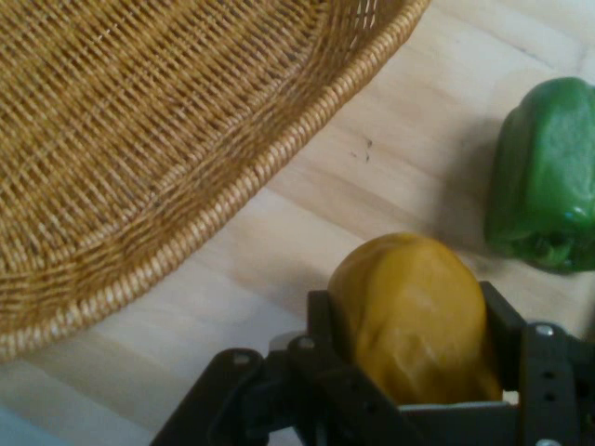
The spot at (156, 308) sits 25.3 cm from the camera.
The scene depth at the orange-yellow fruit seen at (415, 315) is 15.1 cm.
In this image, the depth of the spot at (498, 431) is roughly 10.7 cm.
Of the spot at (489, 319) and the spot at (186, 198), the one with the larger depth is the spot at (186, 198).
